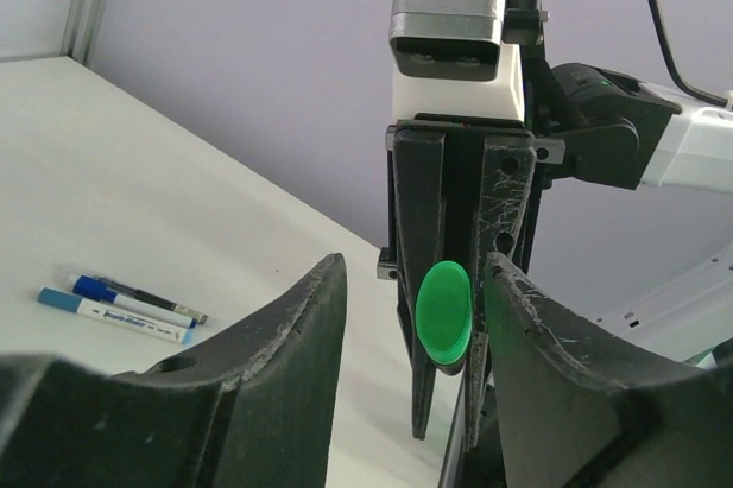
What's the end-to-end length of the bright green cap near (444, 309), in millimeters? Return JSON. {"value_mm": 34}
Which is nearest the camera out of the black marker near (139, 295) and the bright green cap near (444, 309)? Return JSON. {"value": "bright green cap"}
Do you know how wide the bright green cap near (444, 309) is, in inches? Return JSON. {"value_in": 0.7}
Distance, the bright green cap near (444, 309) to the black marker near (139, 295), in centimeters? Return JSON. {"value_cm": 39.7}
